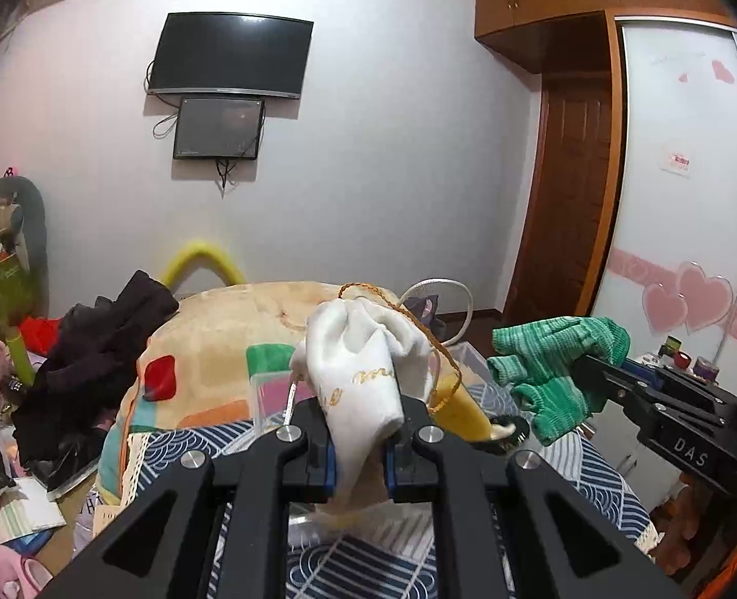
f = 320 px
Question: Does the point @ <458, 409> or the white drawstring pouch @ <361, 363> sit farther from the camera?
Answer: The point @ <458, 409>, it's more distant.

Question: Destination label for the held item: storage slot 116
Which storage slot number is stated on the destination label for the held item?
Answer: The label states storage slot 116.

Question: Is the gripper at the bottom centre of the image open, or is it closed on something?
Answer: The gripper is closed on something.

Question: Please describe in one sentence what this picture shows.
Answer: The picture shows a cluttered room in which a black gripper holds a white cloth item with a golden cord above a blue-and-white patterned surface, while a green knitted item is held up at the right.

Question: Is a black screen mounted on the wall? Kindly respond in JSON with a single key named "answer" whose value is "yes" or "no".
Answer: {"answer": "yes"}

